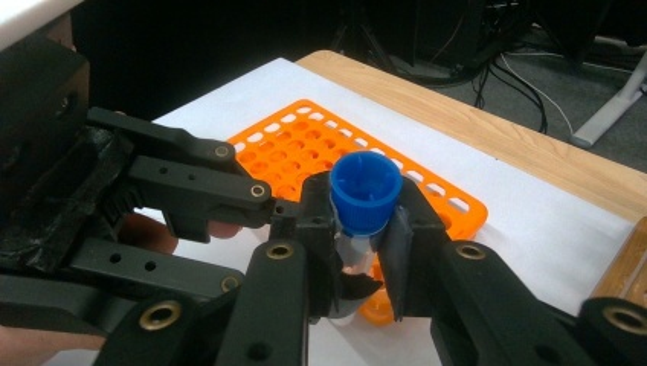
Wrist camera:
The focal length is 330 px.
Estimate the distance between the camera and the blue cap. No need to be exact.
7 centimeters
Tell me if the blue cap would slide into a 3 centimeters opening without touching the sides. Yes or no?
yes
